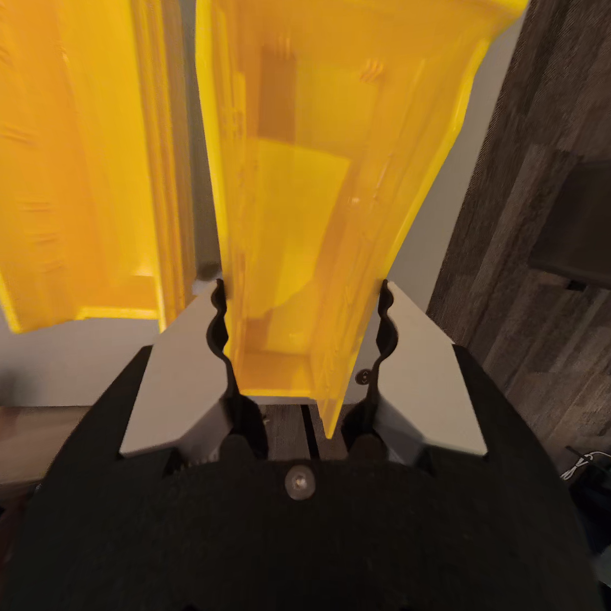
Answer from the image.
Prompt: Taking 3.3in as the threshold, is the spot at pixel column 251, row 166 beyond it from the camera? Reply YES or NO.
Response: YES

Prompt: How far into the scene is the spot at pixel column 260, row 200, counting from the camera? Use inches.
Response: About 9in

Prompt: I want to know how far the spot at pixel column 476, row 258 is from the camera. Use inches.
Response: About 43in

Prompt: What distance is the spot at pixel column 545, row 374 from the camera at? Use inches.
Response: About 57in

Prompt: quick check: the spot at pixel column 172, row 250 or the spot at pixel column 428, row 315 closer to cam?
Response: The spot at pixel column 172, row 250

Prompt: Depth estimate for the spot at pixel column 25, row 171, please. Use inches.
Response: About 8in

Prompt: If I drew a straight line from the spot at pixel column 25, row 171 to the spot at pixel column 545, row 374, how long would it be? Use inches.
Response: About 81in

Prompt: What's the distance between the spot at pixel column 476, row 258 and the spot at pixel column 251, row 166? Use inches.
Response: About 47in

